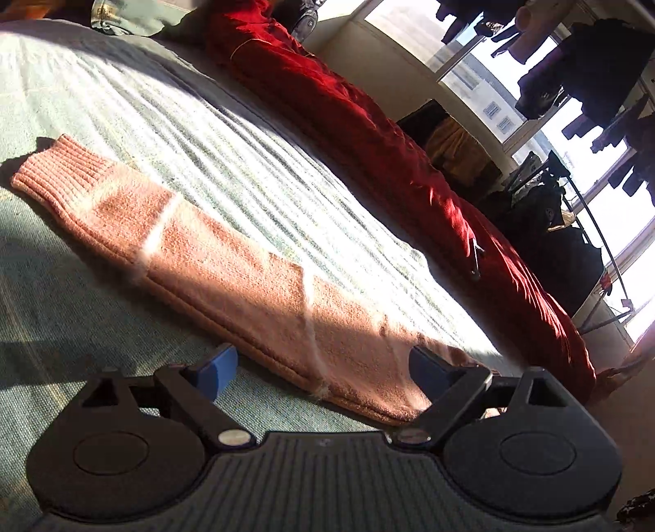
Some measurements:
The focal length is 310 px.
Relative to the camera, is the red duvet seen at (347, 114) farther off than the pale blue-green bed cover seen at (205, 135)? yes
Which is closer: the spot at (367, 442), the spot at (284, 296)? the spot at (367, 442)
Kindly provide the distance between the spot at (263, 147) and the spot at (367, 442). approx. 45.6 centimeters
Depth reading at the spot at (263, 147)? approx. 43.6 centimeters
